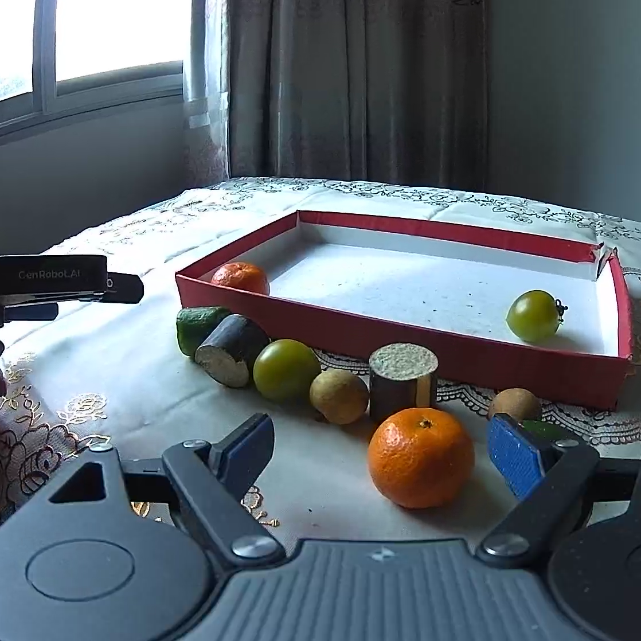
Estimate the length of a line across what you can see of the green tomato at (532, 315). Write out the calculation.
Actual span ≈ 3.5 cm
Edges: (513, 302), (557, 331)
Span in pixels = √((557 − 513)² + (331 − 302)²) = 53 px
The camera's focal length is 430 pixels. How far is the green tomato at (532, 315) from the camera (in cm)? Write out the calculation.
Distance from the camera = focal length × actual span ÷ span in pixels = 430 × 3.5 ÷ 53 = 28.4 cm
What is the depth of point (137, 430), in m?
0.190
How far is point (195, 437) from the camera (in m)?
0.195
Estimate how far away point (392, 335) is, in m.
0.239
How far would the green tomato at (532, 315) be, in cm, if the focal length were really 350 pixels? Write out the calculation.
Distance from the camera = focal length × actual span ÷ span in pixels = 350 × 3.5 ÷ 53 = 23.1 cm
